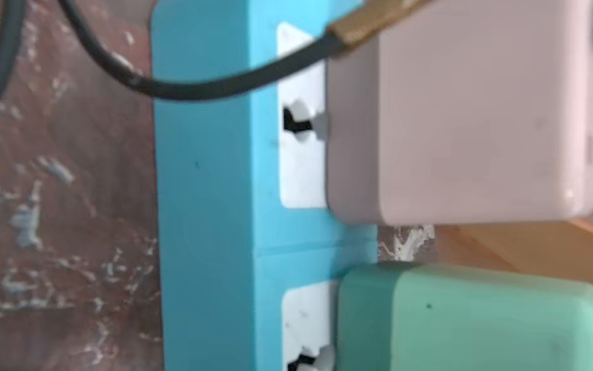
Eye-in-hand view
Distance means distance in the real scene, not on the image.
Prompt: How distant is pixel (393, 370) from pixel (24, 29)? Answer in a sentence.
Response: I'd say 9.6 cm.

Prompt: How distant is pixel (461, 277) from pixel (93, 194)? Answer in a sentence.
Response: I'd say 7.8 cm.

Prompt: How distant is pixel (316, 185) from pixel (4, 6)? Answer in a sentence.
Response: I'd say 6.6 cm.

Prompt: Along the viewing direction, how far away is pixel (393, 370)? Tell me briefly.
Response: Close to 8.9 cm.

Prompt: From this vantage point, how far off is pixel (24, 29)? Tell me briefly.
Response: Depth: 7.7 cm.

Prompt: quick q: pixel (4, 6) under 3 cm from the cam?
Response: No.

